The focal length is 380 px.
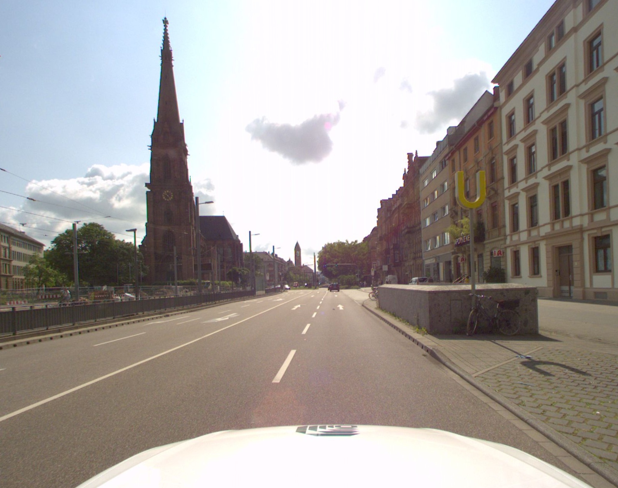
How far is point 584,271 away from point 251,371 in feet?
68.4

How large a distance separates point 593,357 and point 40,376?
10.3 meters

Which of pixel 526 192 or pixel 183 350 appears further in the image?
pixel 526 192

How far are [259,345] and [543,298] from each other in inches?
794

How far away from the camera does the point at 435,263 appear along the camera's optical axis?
4927 cm

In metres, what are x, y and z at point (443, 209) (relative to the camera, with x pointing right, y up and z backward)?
(16.73, 4.03, -46.21)

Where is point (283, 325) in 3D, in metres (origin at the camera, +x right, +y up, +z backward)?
(-0.93, -3.09, -14.05)

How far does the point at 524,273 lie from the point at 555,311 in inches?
471

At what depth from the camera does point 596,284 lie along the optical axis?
19.1 meters

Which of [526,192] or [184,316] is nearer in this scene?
[184,316]

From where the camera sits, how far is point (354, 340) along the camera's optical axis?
10.2 m

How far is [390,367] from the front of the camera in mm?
6645

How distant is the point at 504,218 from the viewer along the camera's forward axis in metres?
29.2

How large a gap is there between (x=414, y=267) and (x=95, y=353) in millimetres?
55463

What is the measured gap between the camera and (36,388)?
5.81 meters

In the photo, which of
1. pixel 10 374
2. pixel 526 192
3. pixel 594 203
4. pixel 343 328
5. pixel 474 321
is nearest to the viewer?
pixel 10 374

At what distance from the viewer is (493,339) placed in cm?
889

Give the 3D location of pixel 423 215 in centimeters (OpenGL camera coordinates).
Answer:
(1695, 402, -5503)

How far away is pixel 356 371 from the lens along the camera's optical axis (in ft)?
20.9

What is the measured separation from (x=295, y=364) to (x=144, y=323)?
14.2 m

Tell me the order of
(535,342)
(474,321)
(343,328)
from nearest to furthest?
(535,342), (474,321), (343,328)

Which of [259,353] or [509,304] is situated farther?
[509,304]

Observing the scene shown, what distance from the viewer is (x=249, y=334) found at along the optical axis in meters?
11.6
